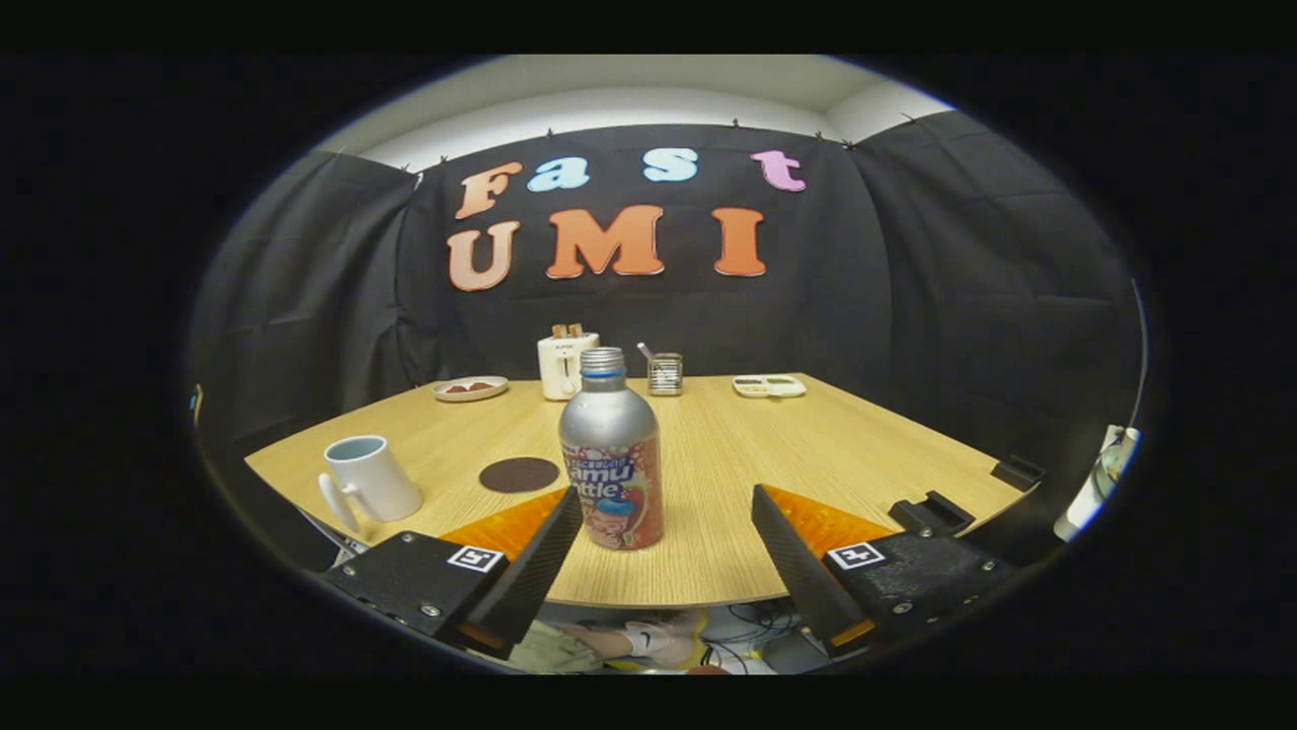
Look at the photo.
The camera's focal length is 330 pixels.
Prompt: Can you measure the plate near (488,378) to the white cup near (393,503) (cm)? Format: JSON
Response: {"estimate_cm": 66.8}

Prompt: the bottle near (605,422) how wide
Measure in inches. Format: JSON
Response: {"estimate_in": 2.3}

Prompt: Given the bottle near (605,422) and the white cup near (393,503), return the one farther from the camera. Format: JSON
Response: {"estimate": "white cup"}

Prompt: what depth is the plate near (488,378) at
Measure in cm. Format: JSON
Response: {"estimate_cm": 83.4}

